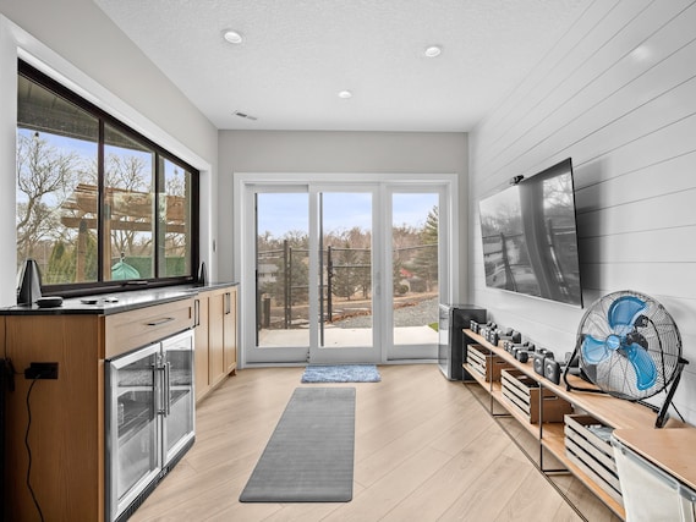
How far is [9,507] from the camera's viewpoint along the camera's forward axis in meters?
1.62

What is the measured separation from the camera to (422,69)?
2840 mm

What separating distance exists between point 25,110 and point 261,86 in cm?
166

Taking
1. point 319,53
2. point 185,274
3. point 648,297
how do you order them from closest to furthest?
1. point 648,297
2. point 319,53
3. point 185,274

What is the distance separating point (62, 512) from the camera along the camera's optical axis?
5.35 ft

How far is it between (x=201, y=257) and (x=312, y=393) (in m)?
1.82

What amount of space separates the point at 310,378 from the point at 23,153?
280 centimetres

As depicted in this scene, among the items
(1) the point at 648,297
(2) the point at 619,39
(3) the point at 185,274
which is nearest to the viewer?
(1) the point at 648,297

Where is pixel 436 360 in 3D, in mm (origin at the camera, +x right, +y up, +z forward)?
(1043, -1167, 4355)

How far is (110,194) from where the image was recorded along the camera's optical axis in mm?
2644

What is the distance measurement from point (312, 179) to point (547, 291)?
9.02 feet

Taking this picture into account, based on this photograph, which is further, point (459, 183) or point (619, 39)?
point (459, 183)

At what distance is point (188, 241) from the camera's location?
12.9 ft

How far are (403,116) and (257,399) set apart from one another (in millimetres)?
3035

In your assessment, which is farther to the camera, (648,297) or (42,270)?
(42,270)

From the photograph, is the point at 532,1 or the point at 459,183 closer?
the point at 532,1

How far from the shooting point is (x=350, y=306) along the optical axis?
14.1 ft

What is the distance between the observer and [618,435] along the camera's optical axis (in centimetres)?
127

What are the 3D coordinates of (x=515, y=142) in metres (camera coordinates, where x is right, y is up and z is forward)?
(1.39, 0.98, 3.04)

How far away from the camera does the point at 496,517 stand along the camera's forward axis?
5.66 ft

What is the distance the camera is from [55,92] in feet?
7.02

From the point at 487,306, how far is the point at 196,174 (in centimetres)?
331

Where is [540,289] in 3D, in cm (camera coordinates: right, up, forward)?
(129, -19, 245)
